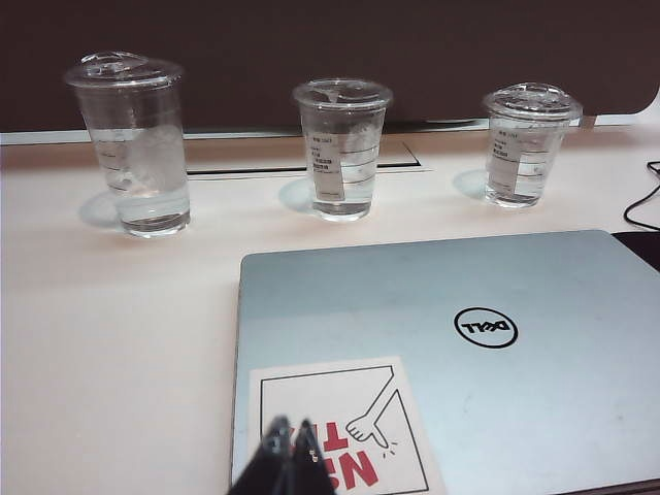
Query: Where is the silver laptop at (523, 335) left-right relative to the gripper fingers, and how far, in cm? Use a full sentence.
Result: To line the gripper up with the silver laptop at (523, 335), it needs to move 13 centimetres to the right.
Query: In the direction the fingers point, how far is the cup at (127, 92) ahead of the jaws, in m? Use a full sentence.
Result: The along-axis distance from the fingertips to the cup at (127, 92) works out to 0.32 metres.
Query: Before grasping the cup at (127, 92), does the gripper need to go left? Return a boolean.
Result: True
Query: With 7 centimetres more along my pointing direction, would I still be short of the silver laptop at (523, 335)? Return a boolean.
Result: True
